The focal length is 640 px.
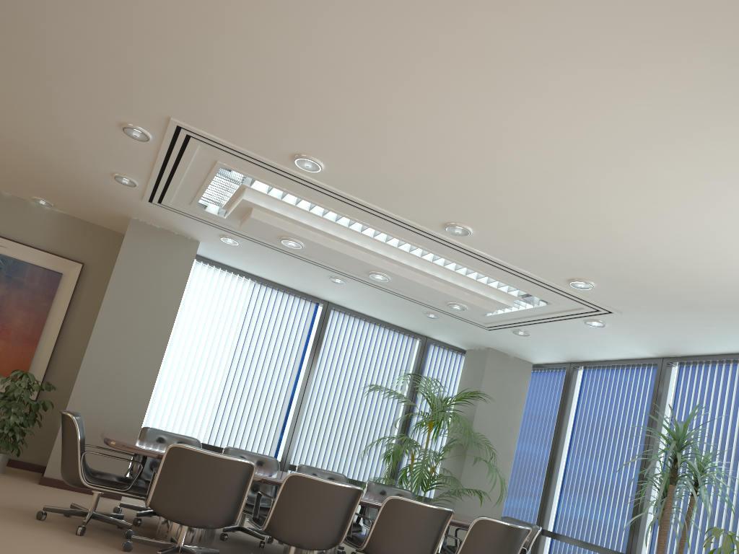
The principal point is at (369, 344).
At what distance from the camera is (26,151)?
5946 millimetres

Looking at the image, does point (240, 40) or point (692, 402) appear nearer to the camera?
point (240, 40)

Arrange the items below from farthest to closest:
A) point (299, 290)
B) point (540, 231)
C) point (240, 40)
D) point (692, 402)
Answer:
point (299, 290)
point (692, 402)
point (540, 231)
point (240, 40)

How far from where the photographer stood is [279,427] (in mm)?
8501

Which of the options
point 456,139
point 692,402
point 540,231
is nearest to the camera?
point 456,139

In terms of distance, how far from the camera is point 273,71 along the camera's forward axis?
362cm

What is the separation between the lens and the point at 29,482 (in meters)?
6.60

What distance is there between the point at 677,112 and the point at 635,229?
1.39 meters

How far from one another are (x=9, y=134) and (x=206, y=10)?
334 cm

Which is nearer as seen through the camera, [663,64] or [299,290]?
[663,64]

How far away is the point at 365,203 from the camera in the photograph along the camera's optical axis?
511 cm

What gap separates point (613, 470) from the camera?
25.3 ft

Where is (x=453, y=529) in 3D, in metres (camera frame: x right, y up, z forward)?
(1.14, -2.50, 8.63)

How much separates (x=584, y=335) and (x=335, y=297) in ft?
10.5

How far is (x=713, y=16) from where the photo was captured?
8.18 ft

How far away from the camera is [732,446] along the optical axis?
643 cm

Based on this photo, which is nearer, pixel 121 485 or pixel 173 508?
pixel 173 508

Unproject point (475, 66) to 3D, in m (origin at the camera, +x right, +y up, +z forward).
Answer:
(0.53, 1.38, 3.14)

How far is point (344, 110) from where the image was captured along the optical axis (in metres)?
3.85

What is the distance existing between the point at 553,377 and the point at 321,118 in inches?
247

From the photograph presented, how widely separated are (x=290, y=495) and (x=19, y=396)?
138 inches

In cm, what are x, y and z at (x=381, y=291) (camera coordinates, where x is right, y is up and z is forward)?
(14, 63, 762)

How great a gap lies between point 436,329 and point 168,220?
12.5ft
